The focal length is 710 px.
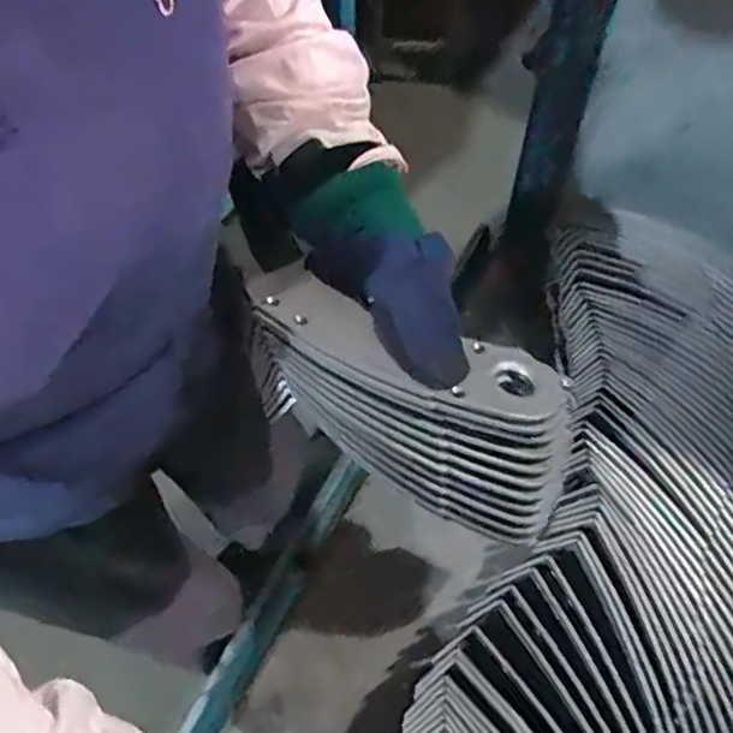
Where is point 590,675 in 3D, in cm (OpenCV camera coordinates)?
(13.7, 18.9, 43.3)

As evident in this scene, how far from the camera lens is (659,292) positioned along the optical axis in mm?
571

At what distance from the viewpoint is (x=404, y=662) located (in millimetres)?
501

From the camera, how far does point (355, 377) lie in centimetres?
38.8

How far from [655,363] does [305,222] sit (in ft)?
0.962

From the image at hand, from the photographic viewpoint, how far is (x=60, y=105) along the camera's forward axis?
228mm

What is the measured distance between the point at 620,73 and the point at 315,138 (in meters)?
0.237

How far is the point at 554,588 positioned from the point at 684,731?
0.106 meters

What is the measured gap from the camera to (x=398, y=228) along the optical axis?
41.1 centimetres

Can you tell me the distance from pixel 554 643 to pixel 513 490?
0.118 metres

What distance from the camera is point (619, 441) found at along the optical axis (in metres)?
0.508

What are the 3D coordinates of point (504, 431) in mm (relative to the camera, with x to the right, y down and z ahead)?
(74, 35, 383)

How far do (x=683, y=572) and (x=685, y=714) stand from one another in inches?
3.36

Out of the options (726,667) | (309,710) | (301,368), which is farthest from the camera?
(309,710)

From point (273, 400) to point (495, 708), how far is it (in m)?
0.228

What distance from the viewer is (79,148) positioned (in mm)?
239

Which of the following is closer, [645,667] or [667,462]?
[645,667]

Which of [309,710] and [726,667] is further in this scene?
[309,710]

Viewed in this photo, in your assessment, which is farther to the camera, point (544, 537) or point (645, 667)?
point (544, 537)

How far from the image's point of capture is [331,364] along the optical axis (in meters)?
0.389

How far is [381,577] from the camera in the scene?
0.530 meters

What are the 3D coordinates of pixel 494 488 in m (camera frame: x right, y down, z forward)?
(0.072, 0.069, 0.400)

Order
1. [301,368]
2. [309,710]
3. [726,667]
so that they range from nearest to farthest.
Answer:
[301,368]
[726,667]
[309,710]
